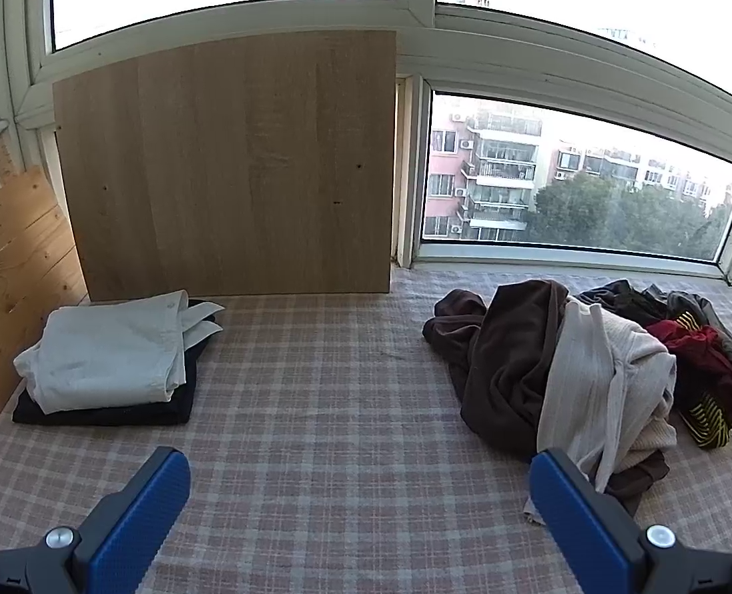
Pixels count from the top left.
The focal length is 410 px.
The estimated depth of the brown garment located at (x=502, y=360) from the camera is 433mm.
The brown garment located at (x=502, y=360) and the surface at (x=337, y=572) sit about 280mm from each other.
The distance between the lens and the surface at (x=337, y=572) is 299mm.
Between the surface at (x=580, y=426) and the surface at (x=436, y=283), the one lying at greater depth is the surface at (x=436, y=283).
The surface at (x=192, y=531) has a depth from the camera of 320mm.
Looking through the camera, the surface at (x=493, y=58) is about 513mm away.
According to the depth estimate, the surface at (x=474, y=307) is 581mm from the camera.
